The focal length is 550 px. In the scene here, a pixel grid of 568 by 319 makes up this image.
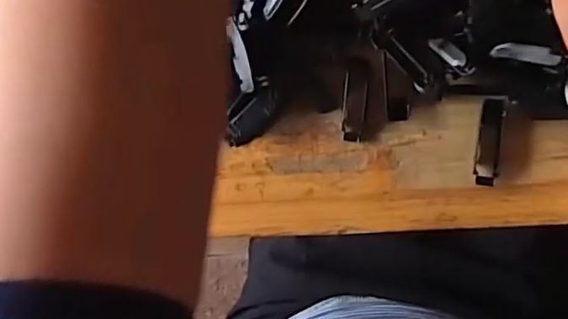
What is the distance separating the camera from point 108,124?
166 millimetres

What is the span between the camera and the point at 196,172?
0.639ft

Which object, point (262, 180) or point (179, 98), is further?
point (262, 180)

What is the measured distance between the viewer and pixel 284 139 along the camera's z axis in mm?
380

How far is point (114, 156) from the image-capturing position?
0.17m

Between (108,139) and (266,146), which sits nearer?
(108,139)

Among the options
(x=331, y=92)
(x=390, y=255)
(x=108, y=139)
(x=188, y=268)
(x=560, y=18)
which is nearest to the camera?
(x=108, y=139)

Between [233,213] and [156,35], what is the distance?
222 mm

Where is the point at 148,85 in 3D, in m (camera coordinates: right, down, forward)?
(-0.041, -0.023, 0.174)

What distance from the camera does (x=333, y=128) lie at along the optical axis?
37.4 centimetres

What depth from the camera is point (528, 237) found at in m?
0.48

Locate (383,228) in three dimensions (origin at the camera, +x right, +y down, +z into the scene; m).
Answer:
(0.068, 0.047, 0.372)

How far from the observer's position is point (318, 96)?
14.65 inches

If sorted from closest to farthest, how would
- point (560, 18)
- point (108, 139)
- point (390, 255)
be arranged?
1. point (108, 139)
2. point (560, 18)
3. point (390, 255)

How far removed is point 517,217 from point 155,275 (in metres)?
0.27

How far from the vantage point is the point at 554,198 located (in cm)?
35.0

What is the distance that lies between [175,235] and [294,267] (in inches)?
14.19

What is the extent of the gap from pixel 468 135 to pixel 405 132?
4.2 centimetres

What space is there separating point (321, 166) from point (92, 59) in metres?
0.23

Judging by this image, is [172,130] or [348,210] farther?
[348,210]

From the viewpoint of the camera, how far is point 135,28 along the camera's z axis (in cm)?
16.9

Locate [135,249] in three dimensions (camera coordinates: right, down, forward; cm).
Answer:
(-4.4, 2.7, 17.4)

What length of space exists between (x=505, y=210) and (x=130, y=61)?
0.28m
